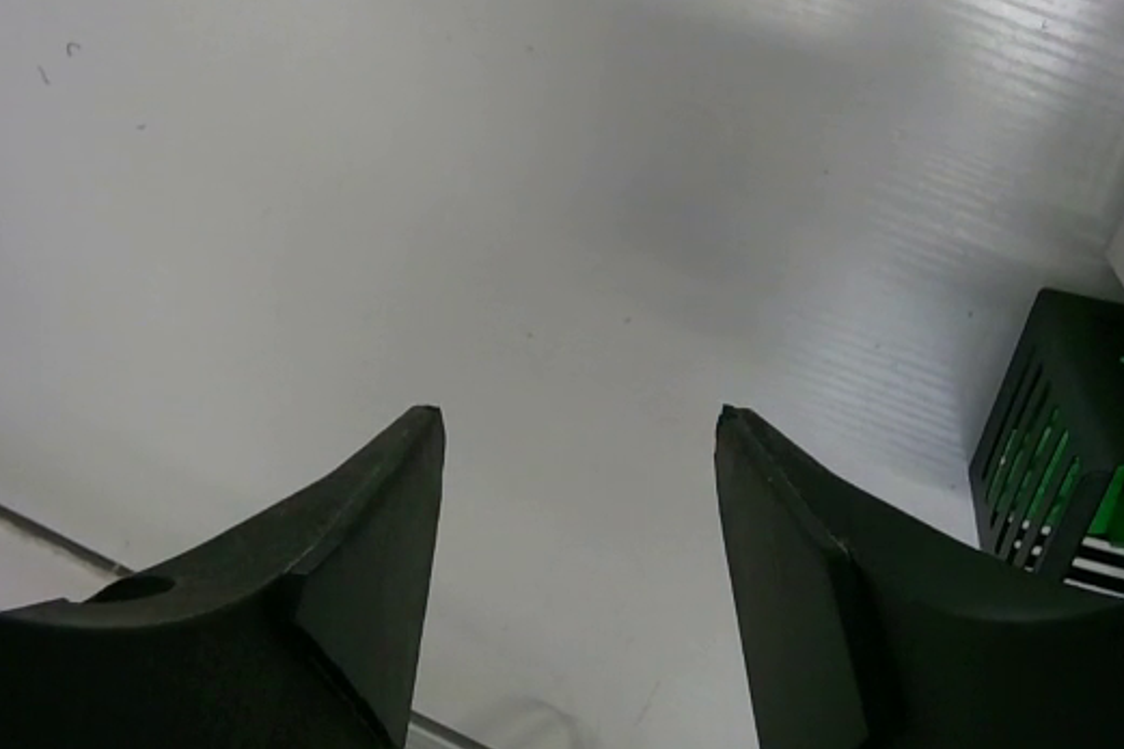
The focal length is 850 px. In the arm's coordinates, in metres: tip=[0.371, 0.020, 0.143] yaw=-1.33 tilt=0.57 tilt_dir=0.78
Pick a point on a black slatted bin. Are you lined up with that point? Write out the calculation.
Black slatted bin: at (1103, 452)
Where the gripper would land: (727, 202)
Error right in the picture: about 0.100 m
Error up in the picture: about -0.022 m
Picture right, in the arm's axes = (cos(yaw), sin(yaw)) = (cos(-1.33), sin(-1.33)) = (0.238, -0.971)
Picture up, in the arm's axes = (-sin(yaw), cos(yaw)) = (0.971, 0.238)
Move = error right * picture right + error up * picture up = 0.100 * (0.238, -0.971) + (-0.022) * (0.971, 0.238) = (0.002, -0.102) m
Goal = tip + move = (0.371, 0.020) + (0.002, -0.102) = (0.373, -0.082) m
Distance to move = sqrt(0.002^2 + (-0.102)^2) = 0.102 m
Lined up (within 0.02 m)? 0.102 >= 0.02, so no
